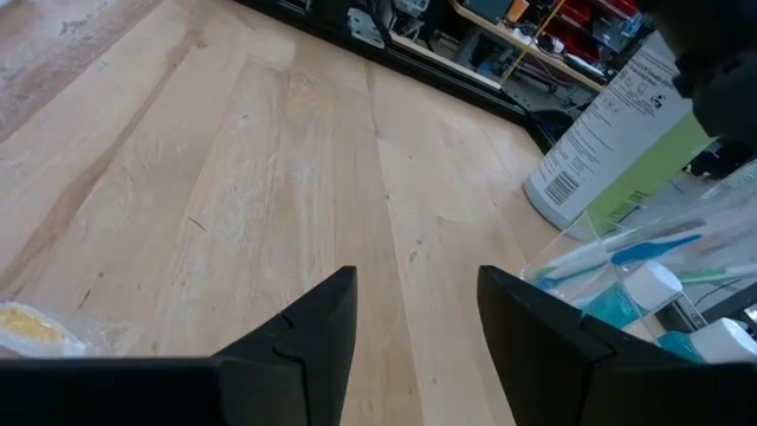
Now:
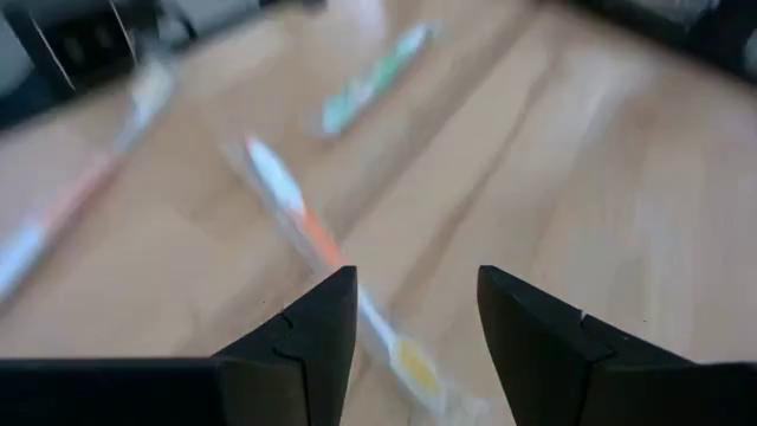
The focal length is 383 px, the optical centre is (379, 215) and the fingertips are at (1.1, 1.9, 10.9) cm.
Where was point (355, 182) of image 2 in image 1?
out of view
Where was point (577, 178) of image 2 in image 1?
[228, 127]
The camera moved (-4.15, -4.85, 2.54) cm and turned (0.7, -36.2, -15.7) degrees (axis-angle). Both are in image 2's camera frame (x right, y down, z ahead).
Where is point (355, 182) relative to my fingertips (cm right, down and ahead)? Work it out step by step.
Same point in image 1: out of view, so can't triangulate
Depth by eye ≈ 23.9 cm
Right of the camera = (x - centre x) × depth / focal length = (355 - 379) × 23.9 / 383 = -1.5 cm
Down from the camera = (y - centre y) × depth / focal length = (182 - 215) × 23.9 / 383 = -2.1 cm
Offset = (right, down, depth) - fingertips = (-1.5, -2.1, 23.9) - (1.1, 1.9, 10.9) = (-2.6, -4.0, 13.0) cm
Between the fingers? no
